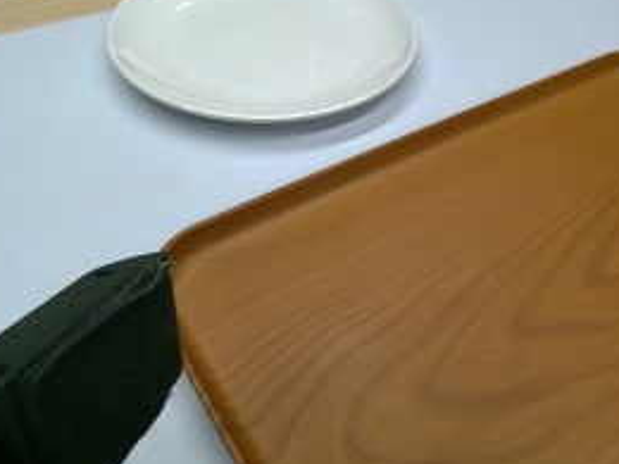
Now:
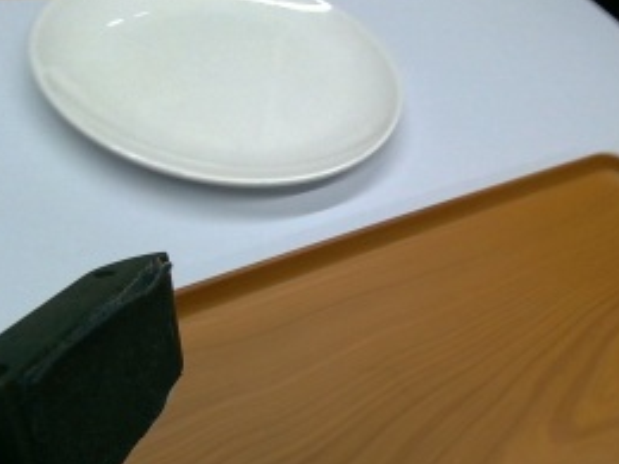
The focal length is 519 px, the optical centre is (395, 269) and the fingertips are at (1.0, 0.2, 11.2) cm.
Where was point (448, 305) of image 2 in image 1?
[479, 192]
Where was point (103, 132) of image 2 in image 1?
[171, 93]
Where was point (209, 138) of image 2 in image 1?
[257, 90]
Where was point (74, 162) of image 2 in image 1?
[150, 123]
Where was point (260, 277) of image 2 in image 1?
[314, 187]
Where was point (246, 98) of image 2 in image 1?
[284, 55]
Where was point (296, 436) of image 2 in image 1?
[354, 302]
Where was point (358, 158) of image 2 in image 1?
[383, 86]
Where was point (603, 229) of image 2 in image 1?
out of view
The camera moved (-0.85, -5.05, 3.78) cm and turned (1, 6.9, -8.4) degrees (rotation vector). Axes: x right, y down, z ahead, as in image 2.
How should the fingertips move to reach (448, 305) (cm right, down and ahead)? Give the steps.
Same point in image 1: (479, 192)
Lens distortion: small
Without the rotation = (479, 192) rotated by (-1, -6.9, 8.4) degrees = (425, 211)
Disparity in y = 211 - 305 = -94 px
Pixels from centre = 211 - 269 = -58 px
Depth = (focal length * move down - pixels from centre * move ahead) / disparity = (519 * (-5.05) - (-58) * 3.78) / (-94) = (-2620.95 - (-219.24)) / (-94) = -2401.71 / (-94) = 25.6 cm
Right of the camera = (x - centre x) * depth / focal length = (448 - 395) * 25.6 / 519 = 2.6 cm
Down from the camera = (y - centre y) * depth / focal length = (305 - 269) * 25.6 / 519 = 1.8 cm
Offset = (right, down, depth) - fingertips = (2.6, 1.8, 25.6) - (1.0, 0.2, 11.2) = (1.6, 1.6, 14.4) cm
Between the fingers? no
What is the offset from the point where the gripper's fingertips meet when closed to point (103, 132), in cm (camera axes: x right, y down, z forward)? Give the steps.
Same point in image 1: (171, 93)
Lens distortion: small
Without the rotation = (171, 93) rotated by (-1, -6.9, 8.4) degrees = (124, 56)
Disparity in y = 56 - 132 = -76 px
Pixels from centre = 56 - 269 = -213 px
Depth = (focal length * move down - pixels from centre * move ahead) / disparity = (519 * (-5.05) - (-213) * 3.78) / (-76) = (-2620.95 - (-805.14)) / (-76) = -1815.81 / (-76) = 23.9 cm
Right of the camera ≈ -13.6 cm
Down from the camera ≈ -6.4 cm
Offset = (right, down, depth) - fingertips = (-13.6, -6.4, 23.9) - (1.0, 0.2, 11.2) = (-14.6, -6.6, 12.7) cm
Between the fingers? no
